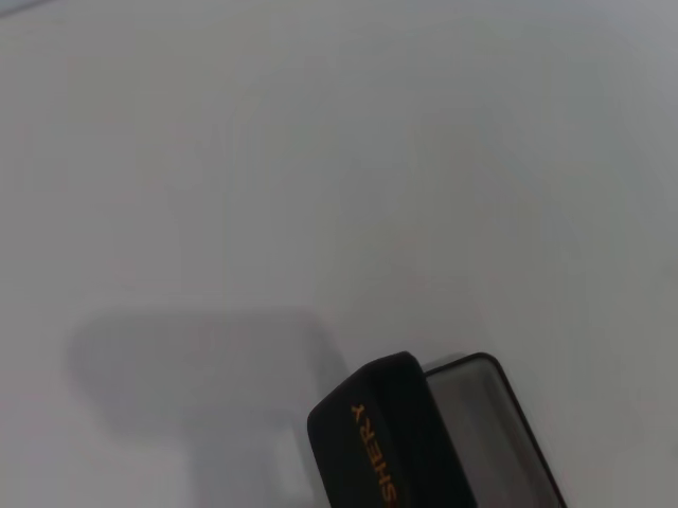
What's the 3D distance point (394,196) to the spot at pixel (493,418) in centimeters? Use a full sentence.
distance from point (394,196) to the spot at pixel (493,418) is roughly 10.7 centimeters
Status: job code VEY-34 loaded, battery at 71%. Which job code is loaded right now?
The loaded job code is VEY-34.
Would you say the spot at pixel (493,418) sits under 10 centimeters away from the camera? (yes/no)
no
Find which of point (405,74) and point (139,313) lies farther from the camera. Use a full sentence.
Between point (139,313) and point (405,74), the one that lies farther from the camera is point (405,74).
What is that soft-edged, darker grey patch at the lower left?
It is a shadow cast on the pale surface.
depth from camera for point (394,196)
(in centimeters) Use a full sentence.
The range from the camera to point (394,196) is 29.5 centimeters.
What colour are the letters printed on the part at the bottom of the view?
Orange
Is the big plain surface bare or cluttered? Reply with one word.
Bare
